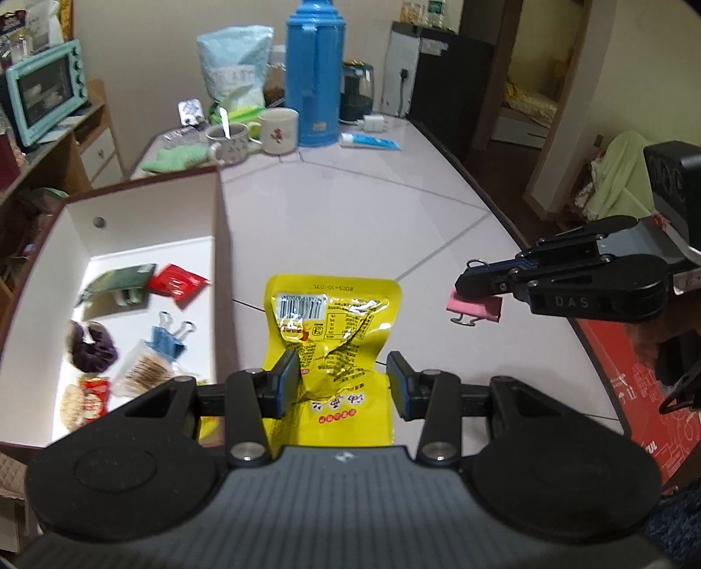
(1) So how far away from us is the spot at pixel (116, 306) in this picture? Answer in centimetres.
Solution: 34.9 centimeters
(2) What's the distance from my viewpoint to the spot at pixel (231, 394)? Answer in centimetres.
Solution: 8.5 centimeters
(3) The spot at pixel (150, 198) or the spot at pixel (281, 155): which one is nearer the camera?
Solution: The spot at pixel (150, 198)
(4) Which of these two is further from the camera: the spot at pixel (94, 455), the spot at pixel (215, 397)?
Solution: The spot at pixel (215, 397)
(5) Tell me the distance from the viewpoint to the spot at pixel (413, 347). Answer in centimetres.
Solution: 35.8 centimeters
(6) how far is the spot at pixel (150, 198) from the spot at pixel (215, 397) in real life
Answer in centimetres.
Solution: 38.2 centimeters
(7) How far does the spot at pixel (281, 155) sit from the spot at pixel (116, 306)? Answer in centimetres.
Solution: 45.0 centimeters
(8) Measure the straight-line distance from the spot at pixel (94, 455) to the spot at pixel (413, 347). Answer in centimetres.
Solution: 34.1 centimeters
